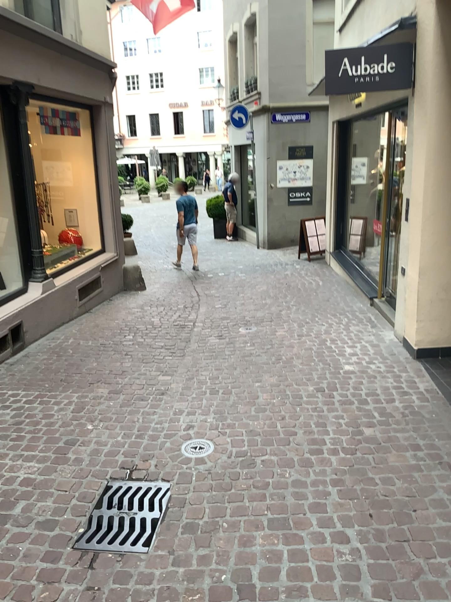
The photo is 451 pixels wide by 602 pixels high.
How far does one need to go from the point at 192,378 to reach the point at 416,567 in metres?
2.34

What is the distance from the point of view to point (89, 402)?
3.68m

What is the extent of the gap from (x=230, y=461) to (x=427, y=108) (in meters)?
3.02

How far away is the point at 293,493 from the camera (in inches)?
100

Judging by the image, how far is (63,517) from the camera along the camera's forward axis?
2.46 metres

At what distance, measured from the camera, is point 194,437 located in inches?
125

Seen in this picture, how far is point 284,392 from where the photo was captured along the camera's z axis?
3744mm

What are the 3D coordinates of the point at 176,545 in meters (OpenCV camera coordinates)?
(-0.22, 1.14, 2.26)

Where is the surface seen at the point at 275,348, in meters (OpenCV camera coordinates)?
(0.47, 0.50, 4.70)

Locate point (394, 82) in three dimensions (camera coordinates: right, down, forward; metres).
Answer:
(1.46, -1.81, 4.27)

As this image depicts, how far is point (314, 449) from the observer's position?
2.95 metres

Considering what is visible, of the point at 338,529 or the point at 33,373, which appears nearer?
the point at 338,529

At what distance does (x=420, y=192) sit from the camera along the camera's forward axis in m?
4.14

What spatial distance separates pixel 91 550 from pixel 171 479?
0.60m

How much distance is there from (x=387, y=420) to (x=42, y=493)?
2113 mm

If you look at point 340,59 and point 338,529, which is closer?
point 338,529

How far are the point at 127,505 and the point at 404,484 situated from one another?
142 cm

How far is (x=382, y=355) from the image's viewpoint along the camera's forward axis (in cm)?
435

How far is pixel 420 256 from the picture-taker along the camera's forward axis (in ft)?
14.0

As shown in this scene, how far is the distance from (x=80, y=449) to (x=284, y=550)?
1445 mm
